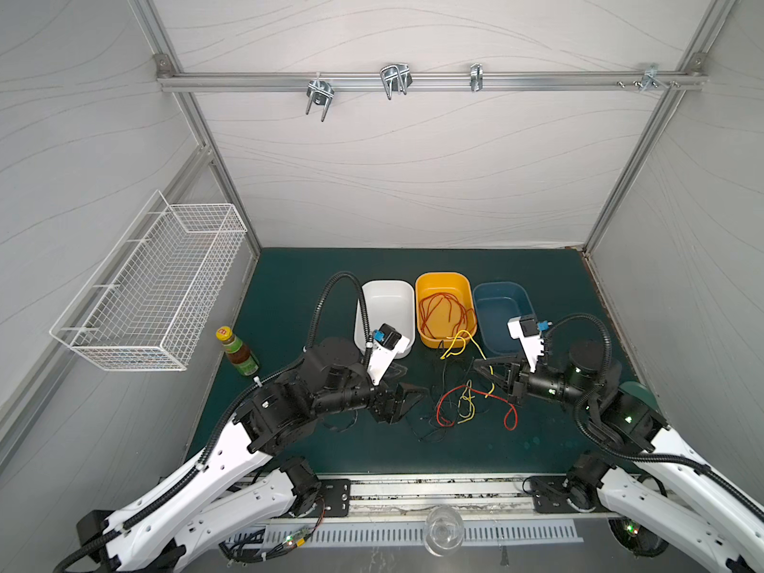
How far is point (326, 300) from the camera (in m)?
0.467
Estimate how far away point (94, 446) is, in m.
0.610
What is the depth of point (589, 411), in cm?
55.5
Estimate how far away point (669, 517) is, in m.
0.551
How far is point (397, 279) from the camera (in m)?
1.072
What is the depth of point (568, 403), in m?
0.570
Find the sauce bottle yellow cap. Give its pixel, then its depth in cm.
(237, 354), 84.0 cm
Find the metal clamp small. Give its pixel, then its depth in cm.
(475, 78), 80.3 cm
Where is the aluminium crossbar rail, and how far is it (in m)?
(380, 80), 0.685 m
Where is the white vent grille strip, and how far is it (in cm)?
(289, 536), 69.3 cm
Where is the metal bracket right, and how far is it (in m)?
(649, 77), 0.783 m
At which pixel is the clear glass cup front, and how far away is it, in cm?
(443, 532), 64.6 cm
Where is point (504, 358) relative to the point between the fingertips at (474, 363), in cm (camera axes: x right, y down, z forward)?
4.8, -1.6, -2.6
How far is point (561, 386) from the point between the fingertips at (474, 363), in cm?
15.4
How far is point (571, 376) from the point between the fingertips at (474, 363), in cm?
17.7
